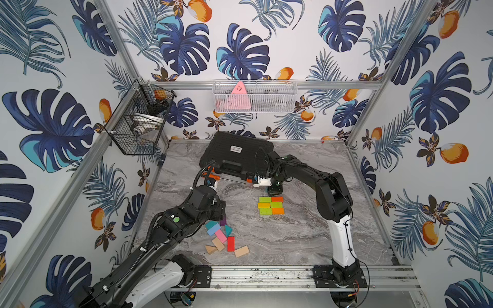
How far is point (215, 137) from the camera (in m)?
1.16
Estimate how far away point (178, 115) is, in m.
1.14
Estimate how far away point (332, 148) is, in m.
1.21
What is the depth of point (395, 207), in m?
0.88
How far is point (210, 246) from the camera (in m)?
0.83
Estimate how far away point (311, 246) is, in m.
0.84
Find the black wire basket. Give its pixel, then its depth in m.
(136, 126), 0.848 m
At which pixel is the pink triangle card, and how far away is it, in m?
(238, 96), 0.940 m
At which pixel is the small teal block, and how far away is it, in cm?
(228, 231), 86.1 cm
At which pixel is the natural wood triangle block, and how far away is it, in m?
(210, 249), 0.811 m
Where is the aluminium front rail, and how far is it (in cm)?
(224, 278), 77.1 cm
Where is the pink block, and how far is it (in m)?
(221, 235), 0.857 m
